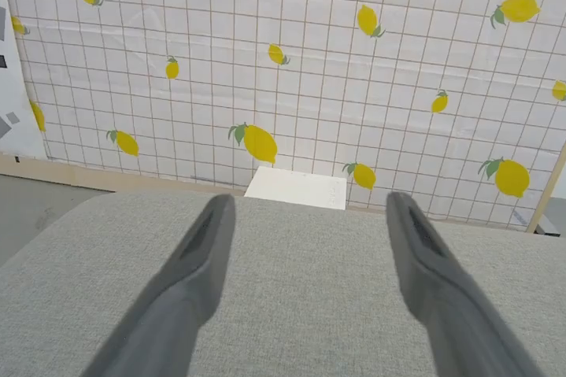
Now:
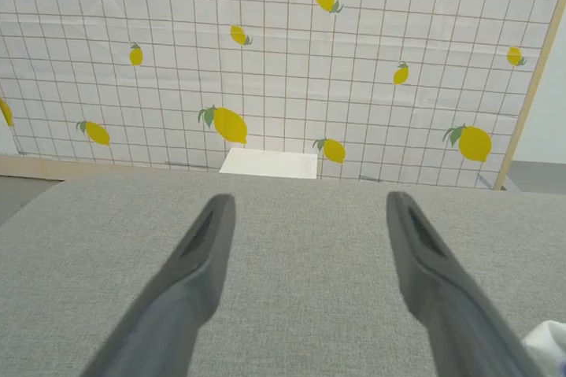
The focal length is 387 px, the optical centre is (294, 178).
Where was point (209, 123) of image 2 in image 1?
[239, 140]
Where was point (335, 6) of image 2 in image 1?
[377, 31]
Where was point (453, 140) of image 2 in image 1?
[489, 173]
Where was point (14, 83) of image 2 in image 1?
[49, 88]
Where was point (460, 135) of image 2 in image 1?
[496, 169]
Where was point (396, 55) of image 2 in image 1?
[436, 83]
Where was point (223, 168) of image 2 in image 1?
[250, 187]
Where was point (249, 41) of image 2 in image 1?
[286, 61]
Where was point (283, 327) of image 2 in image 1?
out of view
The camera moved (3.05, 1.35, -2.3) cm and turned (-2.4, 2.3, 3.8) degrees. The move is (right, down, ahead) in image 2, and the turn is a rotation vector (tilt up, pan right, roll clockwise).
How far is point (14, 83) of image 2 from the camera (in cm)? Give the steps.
Same point in image 1: (49, 88)
Lens distortion: small
Corrected for the turn = (49, 88) rotated by (2.4, -2.3, -3.8) degrees = (18, 86)
Disparity in x = 18 − 14 = 4 px, too small to triangulate
Estimated depth ≈ 92.5 cm
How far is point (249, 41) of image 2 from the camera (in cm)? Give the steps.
Same point in image 1: (286, 61)
Lens distortion: small
Corrected for the turn = (286, 61) rotated by (2.4, -2.3, -3.8) degrees = (262, 44)
Disparity in x = 262 − 249 = 13 px
Pixels from centre = 262 − 294 = -32 px
Depth = (focal length × move right − pixels from centre × move ahead) / disparity = (387 × 3.05 − (-32) × (-2.3)) / 13 = (1180.35 − 73.6) / 13 = 1106.75 / 13 = 85.1 cm
